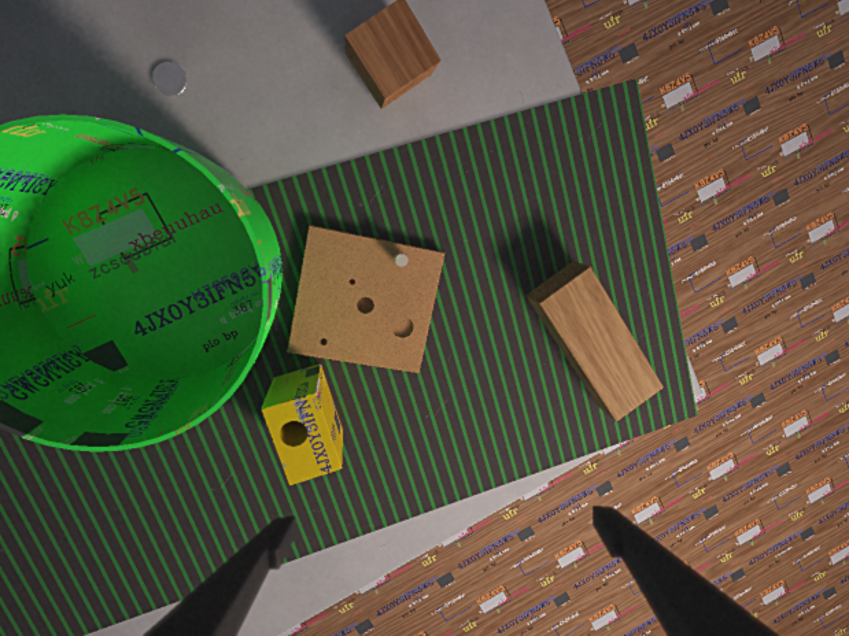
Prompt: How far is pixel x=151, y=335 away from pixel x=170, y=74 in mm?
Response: 194

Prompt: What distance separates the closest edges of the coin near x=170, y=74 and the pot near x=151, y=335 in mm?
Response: 36

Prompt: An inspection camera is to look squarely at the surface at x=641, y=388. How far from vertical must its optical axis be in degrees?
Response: 0

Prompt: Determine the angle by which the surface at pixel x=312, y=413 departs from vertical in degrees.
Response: 90

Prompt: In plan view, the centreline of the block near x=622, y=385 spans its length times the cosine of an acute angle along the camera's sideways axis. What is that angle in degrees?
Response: 55

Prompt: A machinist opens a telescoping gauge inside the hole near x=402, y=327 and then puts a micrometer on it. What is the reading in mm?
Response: 18

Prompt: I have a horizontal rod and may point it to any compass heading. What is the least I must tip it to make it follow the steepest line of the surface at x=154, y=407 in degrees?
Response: 87

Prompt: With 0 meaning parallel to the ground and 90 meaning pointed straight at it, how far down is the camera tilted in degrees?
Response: 75

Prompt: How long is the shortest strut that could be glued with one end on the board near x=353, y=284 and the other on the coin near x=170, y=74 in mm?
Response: 129

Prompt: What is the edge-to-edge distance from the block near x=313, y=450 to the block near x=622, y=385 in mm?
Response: 183

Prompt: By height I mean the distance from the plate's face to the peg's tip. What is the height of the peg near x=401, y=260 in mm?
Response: 14

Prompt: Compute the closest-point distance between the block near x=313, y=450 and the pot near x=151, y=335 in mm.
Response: 27

